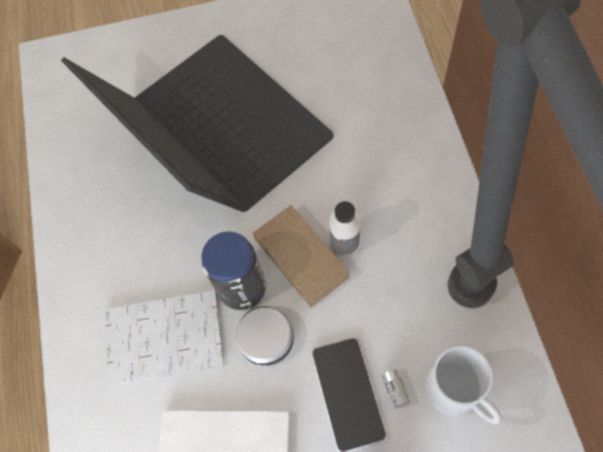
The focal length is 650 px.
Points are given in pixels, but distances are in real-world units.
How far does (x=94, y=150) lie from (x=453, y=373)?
0.705 meters

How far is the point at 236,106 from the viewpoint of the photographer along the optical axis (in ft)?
3.757

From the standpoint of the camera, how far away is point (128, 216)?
1088mm

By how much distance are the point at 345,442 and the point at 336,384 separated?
81mm

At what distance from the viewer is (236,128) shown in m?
1.128

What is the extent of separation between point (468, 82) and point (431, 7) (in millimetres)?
776

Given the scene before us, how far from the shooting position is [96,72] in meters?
1.210

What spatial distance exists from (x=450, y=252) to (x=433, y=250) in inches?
1.05

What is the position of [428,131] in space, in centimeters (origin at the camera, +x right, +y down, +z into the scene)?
(21.9, -16.3, 111.7)

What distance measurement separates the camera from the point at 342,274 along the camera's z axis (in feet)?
3.249

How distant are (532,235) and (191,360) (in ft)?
2.552

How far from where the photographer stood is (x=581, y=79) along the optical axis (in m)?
0.503

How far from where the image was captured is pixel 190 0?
2.263 meters

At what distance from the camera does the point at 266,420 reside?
92.3cm

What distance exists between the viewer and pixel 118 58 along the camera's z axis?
1219 millimetres

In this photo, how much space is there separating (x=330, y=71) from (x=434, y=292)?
450 millimetres

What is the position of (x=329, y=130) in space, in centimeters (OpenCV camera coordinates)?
(4.8, -16.4, 111.6)

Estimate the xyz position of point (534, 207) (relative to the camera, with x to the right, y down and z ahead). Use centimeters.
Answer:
(47.5, -3.7, 131.5)
